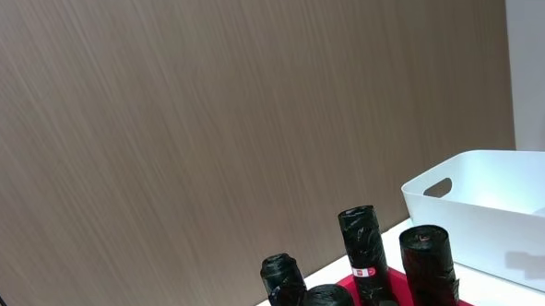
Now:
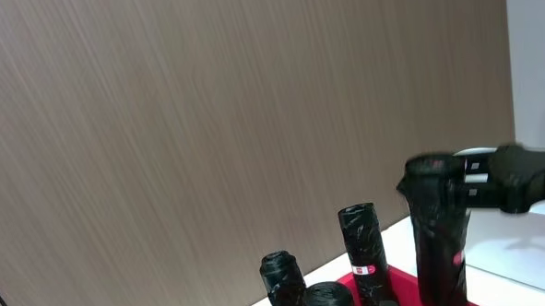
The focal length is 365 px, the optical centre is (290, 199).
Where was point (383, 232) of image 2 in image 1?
[383, 234]
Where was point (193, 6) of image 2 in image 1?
[193, 9]
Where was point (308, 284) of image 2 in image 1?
[308, 286]
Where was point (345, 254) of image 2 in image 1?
[345, 257]
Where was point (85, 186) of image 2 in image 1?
[86, 188]
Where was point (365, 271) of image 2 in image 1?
[365, 273]
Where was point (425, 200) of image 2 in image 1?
moved
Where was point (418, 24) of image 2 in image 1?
[418, 26]
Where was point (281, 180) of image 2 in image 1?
[282, 182]
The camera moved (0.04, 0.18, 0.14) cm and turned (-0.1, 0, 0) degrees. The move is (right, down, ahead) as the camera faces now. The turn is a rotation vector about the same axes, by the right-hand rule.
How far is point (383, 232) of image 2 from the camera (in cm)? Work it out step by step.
Same point in image 1: (383, 234)
Lens distortion: small
Without the rotation = (383, 234) rotated by (0.1, 0, 0) degrees = (383, 233)
Disparity in y = 233 − 232 = 1 px, too small to triangulate
Depth ≈ 71.2 cm
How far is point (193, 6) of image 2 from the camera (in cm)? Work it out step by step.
Same point in image 1: (193, 9)
Lens distortion: small
Without the rotation = (193, 9) rotated by (0.1, 0, 0) degrees = (193, 8)
Disparity in y = 8 − 6 = 2 px, too small to triangulate
Depth ≈ 49.2 cm
